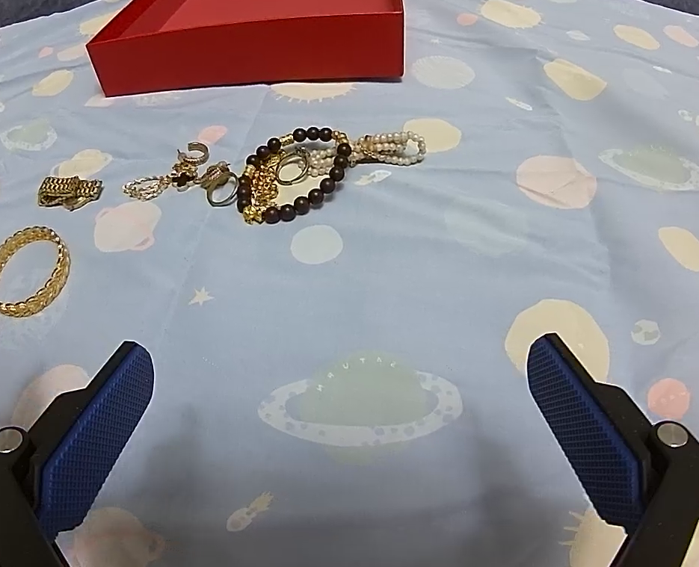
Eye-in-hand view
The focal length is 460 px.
- Say the depth of the spot at 31,262. Use centimetres.
- 21.3 centimetres.
- Depth-wise, which is further back, the spot at 33,284 or the spot at 57,21?
- The spot at 57,21.
- I need to know which of the spot at 582,389 and the spot at 36,351 is farther from the camera.
- The spot at 36,351.
- whats closer to the camera the spot at 395,60 or the spot at 202,498
- The spot at 202,498.
